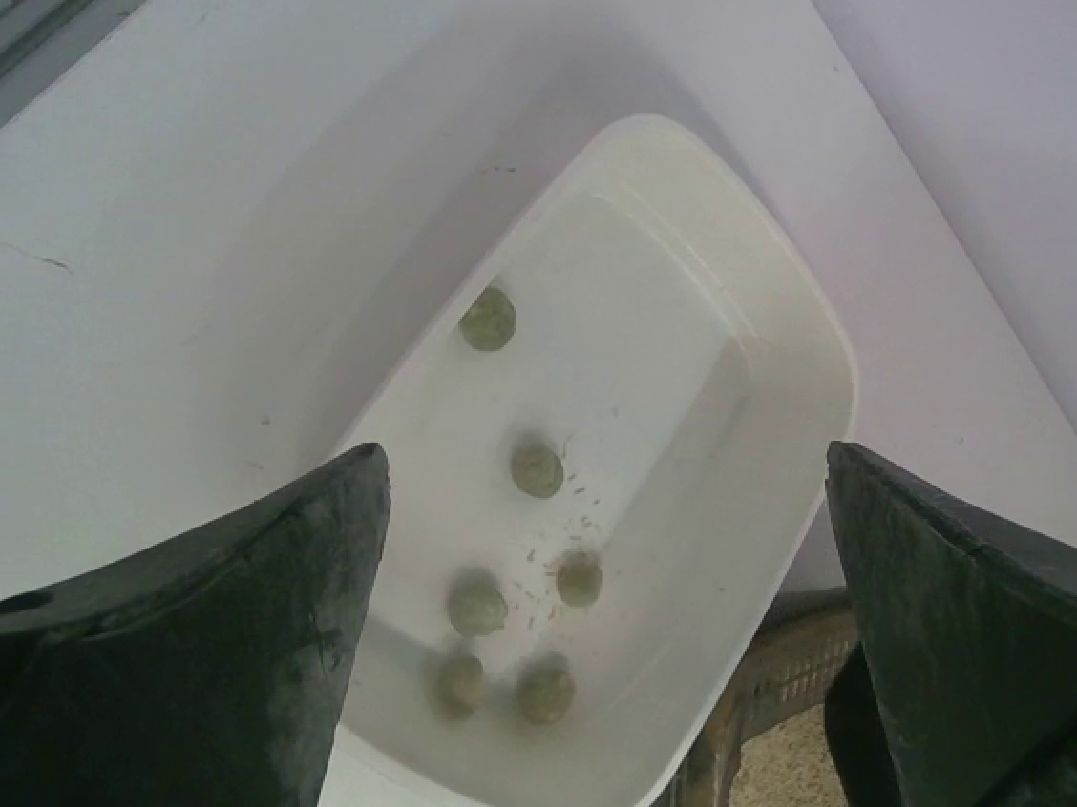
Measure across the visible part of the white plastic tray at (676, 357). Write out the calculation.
Actual size ≈ 36.1 cm
Opposite edges: (408, 785), (748, 190)
Size in the image = √((748 − 408)² + (785 − 190)²) = 685 px
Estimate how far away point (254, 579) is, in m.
0.095
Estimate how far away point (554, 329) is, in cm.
45.7
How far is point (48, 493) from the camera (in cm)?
32.0
